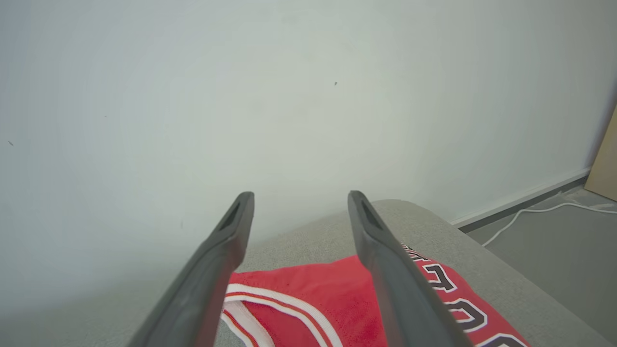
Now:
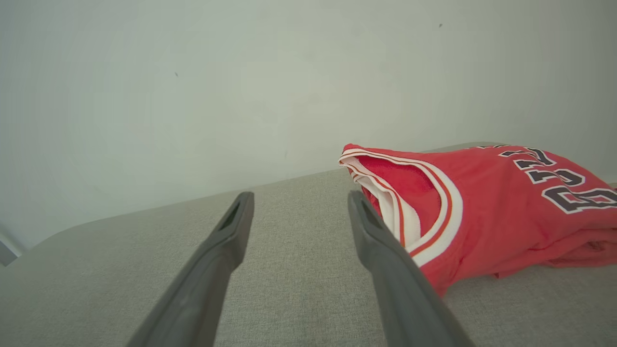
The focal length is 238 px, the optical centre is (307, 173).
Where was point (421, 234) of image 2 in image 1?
out of view
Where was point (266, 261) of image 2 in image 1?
out of view
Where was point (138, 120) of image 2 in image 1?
out of view
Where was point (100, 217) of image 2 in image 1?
out of view
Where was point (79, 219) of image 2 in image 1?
out of view
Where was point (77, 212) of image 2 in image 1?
out of view
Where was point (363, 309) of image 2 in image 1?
out of view
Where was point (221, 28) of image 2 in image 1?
[87, 81]
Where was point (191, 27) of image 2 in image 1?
[45, 81]
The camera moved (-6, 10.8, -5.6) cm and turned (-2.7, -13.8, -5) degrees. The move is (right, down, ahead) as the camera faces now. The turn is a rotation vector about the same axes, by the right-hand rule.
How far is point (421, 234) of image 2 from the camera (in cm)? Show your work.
In image 1: out of view, so can't triangulate
Estimated depth ~ 18.1 cm
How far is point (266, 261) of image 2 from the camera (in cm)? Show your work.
In image 1: out of view, so can't triangulate
Estimated depth ~ 26.8 cm
